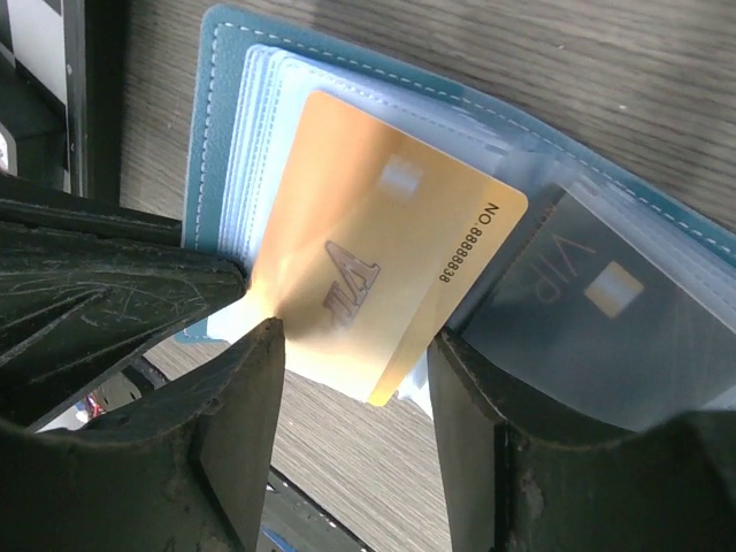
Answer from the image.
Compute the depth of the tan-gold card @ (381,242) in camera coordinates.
About 12.1 centimeters.

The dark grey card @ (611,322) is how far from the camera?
About 11.3 centimeters.

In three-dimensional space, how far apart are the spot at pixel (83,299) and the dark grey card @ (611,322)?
About 12.7 centimeters.

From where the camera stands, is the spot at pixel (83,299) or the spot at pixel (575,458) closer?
The spot at pixel (575,458).

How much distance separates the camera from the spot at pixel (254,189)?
About 12.5 centimeters.

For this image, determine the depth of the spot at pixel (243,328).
About 15.3 centimeters.

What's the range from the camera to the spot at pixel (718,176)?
About 9.8 centimeters.

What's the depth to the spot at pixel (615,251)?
About 10.7 centimeters.

